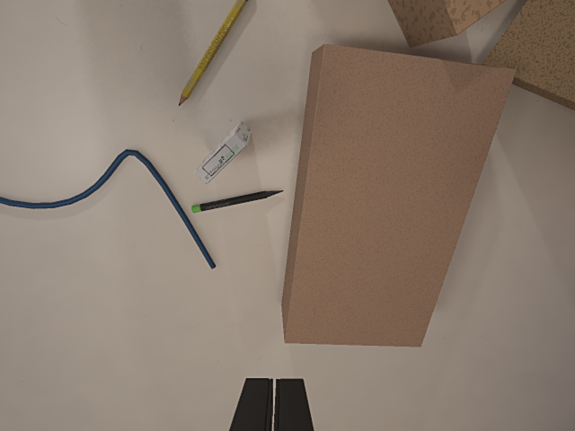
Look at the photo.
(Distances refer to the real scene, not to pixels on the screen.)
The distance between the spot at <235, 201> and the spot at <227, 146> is 9.1 centimeters.
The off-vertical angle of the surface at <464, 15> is 90 degrees.
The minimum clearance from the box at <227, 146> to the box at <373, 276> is 4.5 centimeters.
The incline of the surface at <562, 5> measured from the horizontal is 38 degrees.
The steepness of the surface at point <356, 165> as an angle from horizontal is 0 degrees.
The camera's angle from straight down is 23 degrees.
